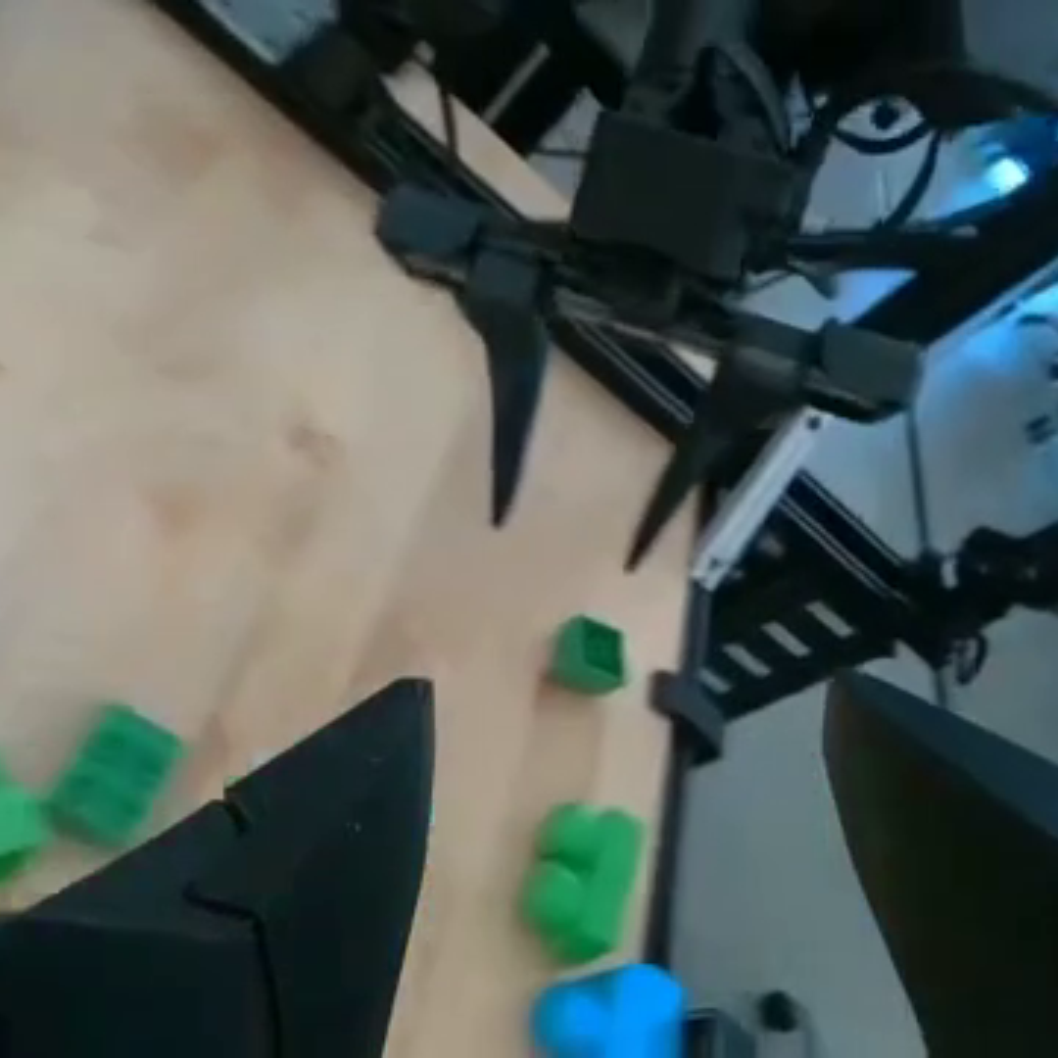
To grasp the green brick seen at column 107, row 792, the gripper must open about 3 centimeters.
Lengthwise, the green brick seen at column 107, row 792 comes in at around 4 centimeters.
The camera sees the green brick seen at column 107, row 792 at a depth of 31 centimeters.
